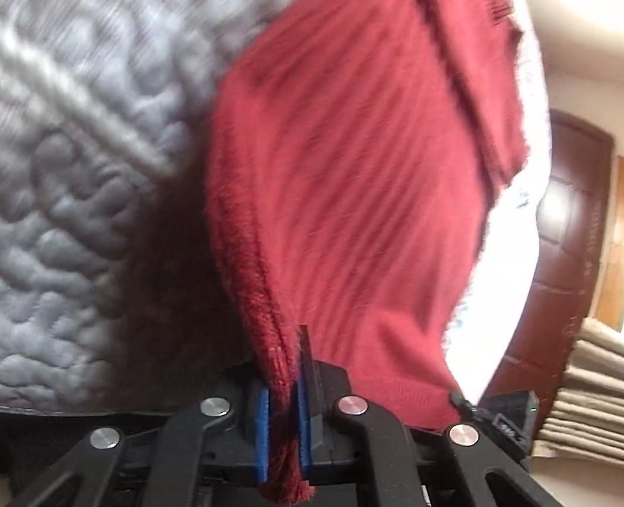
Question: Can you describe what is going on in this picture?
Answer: A black gripper with blue pads is holding the edge of a piece of ribbed knitted fabric that lies over a quilted surface. A second gripper seems to hold another corner of the fabric. Part of a room is visible off to the right.

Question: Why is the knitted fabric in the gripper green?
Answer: It isn't green; it's red.

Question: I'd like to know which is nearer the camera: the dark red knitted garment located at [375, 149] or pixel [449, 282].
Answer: dark red knitted garment located at [375, 149]

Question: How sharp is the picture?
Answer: It's rather soft, with some blur across the fabric and the background.

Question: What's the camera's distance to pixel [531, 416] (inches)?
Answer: 15.3

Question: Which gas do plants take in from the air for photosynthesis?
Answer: Carbon dioxide

